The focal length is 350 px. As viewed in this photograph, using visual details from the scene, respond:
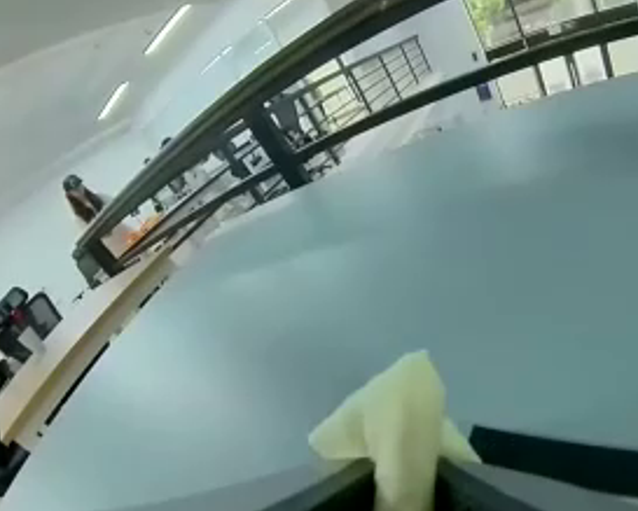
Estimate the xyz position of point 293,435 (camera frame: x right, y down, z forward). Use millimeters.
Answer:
(-18, 101, 187)

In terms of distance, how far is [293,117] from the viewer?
3697mm

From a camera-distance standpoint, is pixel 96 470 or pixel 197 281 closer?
pixel 96 470

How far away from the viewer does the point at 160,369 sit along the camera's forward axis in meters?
0.38

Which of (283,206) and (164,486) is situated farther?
(283,206)

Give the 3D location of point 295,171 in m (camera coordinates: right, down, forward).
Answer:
(-0.068, -0.232, 0.978)

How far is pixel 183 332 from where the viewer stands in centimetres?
42.1

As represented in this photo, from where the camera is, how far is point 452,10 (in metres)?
5.36

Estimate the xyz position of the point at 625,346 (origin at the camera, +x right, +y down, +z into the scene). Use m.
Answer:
(0.127, 0.038, 0.108)

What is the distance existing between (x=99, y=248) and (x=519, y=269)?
2104 mm

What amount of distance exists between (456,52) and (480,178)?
7.05 metres

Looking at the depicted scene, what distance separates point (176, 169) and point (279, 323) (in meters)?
1.05

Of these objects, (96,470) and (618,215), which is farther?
(96,470)

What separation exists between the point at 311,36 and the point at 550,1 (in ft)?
20.91

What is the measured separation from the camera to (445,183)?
0.34 metres

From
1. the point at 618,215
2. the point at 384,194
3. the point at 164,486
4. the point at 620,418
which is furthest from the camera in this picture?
the point at 384,194

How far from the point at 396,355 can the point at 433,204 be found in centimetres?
17.9

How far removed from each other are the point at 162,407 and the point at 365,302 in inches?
8.43

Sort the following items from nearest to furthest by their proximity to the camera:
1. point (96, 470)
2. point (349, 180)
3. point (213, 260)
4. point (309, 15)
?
point (96, 470) < point (349, 180) < point (213, 260) < point (309, 15)

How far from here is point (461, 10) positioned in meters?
5.29

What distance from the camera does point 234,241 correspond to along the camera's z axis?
2.121 ft

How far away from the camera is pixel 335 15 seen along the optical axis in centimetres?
65.9

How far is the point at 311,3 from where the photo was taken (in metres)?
4.45
